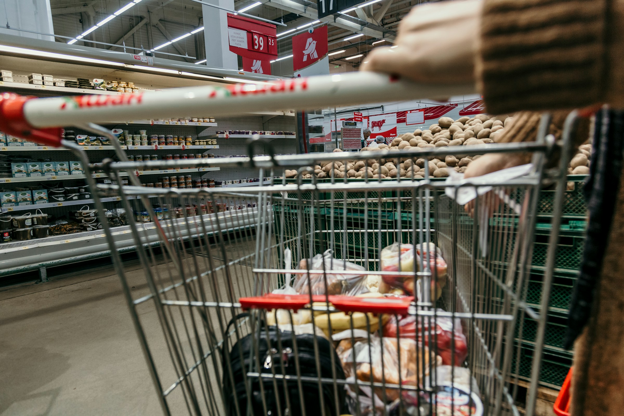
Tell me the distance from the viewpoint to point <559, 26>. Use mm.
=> 431
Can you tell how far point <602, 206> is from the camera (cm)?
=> 53.3
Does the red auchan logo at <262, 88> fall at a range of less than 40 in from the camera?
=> yep
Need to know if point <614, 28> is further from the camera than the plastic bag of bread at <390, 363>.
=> nope
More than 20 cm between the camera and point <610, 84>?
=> yep
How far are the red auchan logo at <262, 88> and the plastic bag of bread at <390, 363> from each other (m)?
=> 0.613
